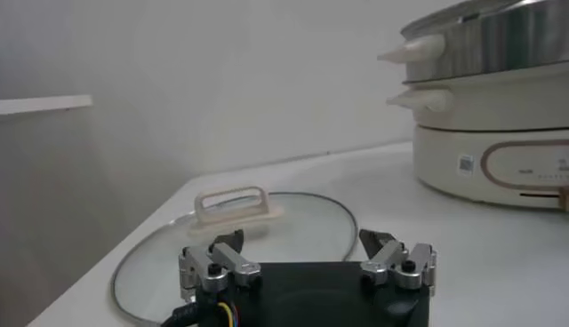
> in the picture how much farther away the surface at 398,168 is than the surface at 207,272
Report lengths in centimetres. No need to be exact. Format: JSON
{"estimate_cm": 36}
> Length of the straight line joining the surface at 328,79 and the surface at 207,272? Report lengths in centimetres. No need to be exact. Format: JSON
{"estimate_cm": 58}
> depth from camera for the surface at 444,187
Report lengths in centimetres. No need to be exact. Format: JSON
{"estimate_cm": 37}
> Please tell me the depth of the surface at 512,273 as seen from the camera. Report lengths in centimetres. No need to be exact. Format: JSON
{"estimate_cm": 23}
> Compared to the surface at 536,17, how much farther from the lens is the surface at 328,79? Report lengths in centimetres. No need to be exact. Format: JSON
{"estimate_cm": 40}
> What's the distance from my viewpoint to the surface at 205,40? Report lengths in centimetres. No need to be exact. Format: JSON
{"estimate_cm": 63}
